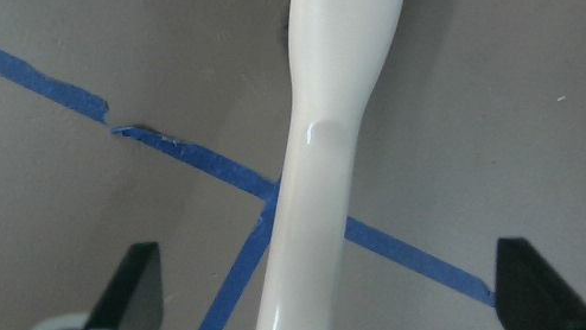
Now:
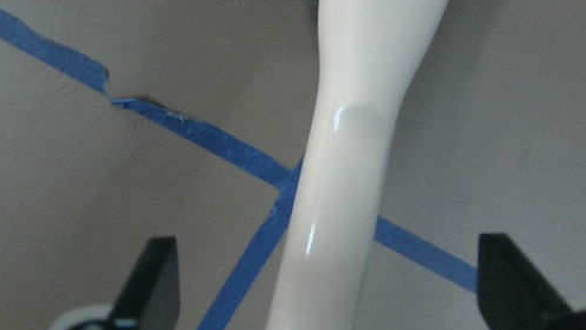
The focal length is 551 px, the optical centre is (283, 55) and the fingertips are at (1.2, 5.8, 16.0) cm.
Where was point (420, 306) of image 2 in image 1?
[396, 299]
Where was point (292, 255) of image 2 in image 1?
[275, 257]
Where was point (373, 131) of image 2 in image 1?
[339, 143]
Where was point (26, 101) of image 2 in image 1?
[35, 134]
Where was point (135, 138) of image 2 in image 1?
[134, 162]
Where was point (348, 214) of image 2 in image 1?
[321, 216]
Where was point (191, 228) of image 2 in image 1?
[187, 241]
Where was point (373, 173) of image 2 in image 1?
[342, 180]
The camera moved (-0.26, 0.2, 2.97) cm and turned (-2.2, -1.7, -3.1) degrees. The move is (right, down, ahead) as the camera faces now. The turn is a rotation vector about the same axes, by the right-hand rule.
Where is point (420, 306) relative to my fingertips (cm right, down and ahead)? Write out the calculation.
In image 1: (396, 299)
Lens distortion: small
With the camera's turn undone = (396, 299) rotated by (2.2, 1.7, 3.1) degrees = (398, 282)
Disparity in y = 282 − 306 = -24 px
Pixels from centre = 282 − 55 = 227 px
Depth = (focal length × move down − pixels from centre × move ahead) / disparity = (551 × 0.2 − 227 × 2.97) / (-24) = (110.2 − 674.19) / (-24) = -563.99 / (-24) = 23.5 cm
Right of the camera = (x − centre x) × depth / focal length = (420 − 283) × 23.5 / 551 = 5.8 cm
Down from the camera = (y − centre y) × depth / focal length = (306 − 55) × 23.5 / 551 = 10.7 cm
From the fingertips = (right, down, depth) − fingertips = (5.8, 10.7, 23.5) − (1.2, 5.8, 16.0) = (4.6, 4.9, 7.5) cm
If I closed now, would that point be between the fingertips? no
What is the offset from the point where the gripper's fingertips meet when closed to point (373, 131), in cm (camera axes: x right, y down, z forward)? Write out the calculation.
In image 1: (339, 143)
Lens distortion: small
With the camera's turn undone = (339, 143) rotated by (2.2, 1.7, 3.1) degrees = (351, 125)
Disparity in x = 351 − 373 = -22 px
Pixels from centre = 351 − 283 = 68 px
Depth = (focal length × move right − pixels from centre × move ahead) / disparity = (551 × (-0.26) − 68 × 2.97) / (-22) = (-143.26 − 201.96) / (-22) = -345.22 / (-22) = 15.7 cm
Right of the camera = (x − centre x) × depth / focal length = (373 − 283) × 15.7 / 551 = 2.6 cm
Down from the camera = (y − centre y) × depth / focal length = (131 − 55) × 15.7 / 551 = 2.2 cm
From the fingertips = (right, down, depth) − fingertips = (2.6, 2.2, 15.7) − (1.2, 5.8, 16.0) = (1.4, -3.6, -0.3) cm
If I closed now, would that point be between the fingertips? no
